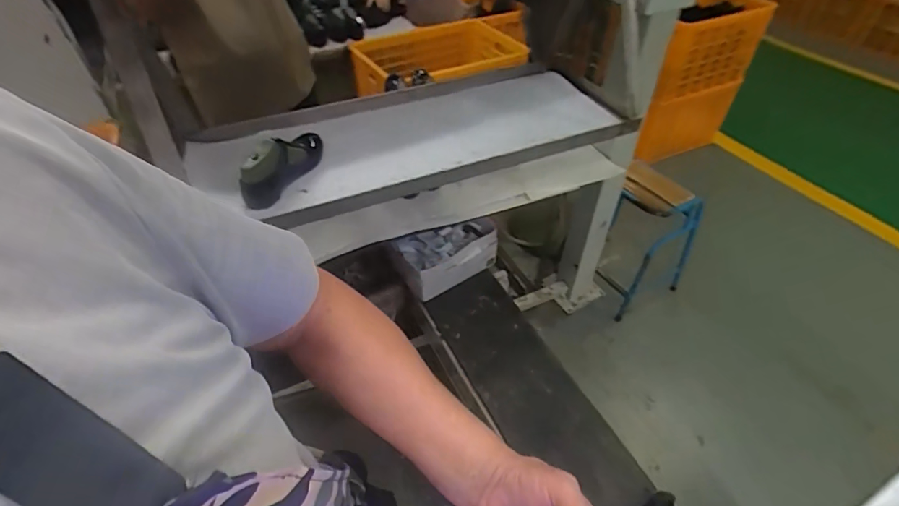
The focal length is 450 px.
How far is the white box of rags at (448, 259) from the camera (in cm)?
146.4
